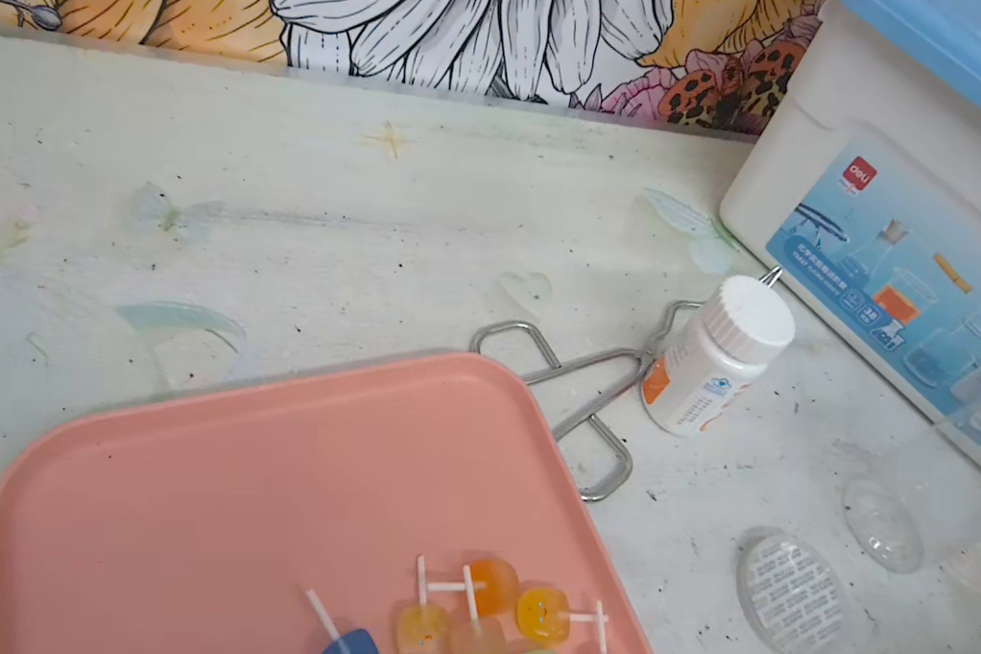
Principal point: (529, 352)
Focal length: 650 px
What are the camera-frame x, y, z coordinates of the small white bottle, in mm? The axes are x forward, y right, z up. (310, 109, 5)
